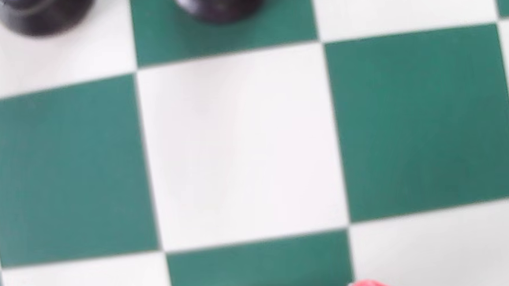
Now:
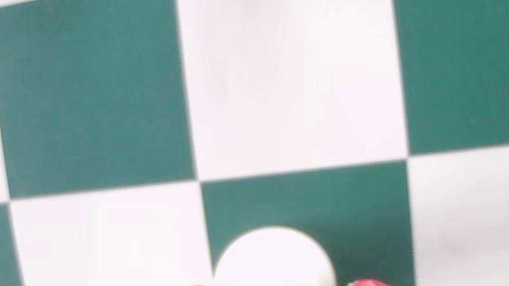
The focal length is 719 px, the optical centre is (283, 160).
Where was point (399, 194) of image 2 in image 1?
[342, 258]
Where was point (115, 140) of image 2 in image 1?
[90, 218]
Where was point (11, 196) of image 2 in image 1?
[2, 266]
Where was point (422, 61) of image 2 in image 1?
[358, 139]
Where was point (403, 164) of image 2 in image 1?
[344, 231]
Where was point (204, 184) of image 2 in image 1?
[168, 255]
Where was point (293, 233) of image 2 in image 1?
out of view
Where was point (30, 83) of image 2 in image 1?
[15, 168]
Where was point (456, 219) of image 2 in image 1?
[396, 280]
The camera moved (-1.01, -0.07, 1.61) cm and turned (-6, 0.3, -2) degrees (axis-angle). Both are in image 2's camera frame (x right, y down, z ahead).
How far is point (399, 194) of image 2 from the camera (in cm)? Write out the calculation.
In image 1: (342, 258)
Lens distortion: small
With the camera's turn undone = (342, 258) rotated by (6, -0.3, 2) degrees = (336, 184)
Disparity in x = 336 - 399 = -63 px
Pixels from centre = 336 - 283 = 53 px
Depth = (focal length * move right - pixels from centre * move ahead) / disparity = (719 * (-1.01) - 53 * 1.61) / (-63) = (-726.19 - 85.33) / (-63) = -811.52 / (-63) = 12.9 cm
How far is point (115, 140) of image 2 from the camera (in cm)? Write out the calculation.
In image 1: (90, 218)
Lens distortion: too large to triangulate
Estimated depth ~ 12.6 cm
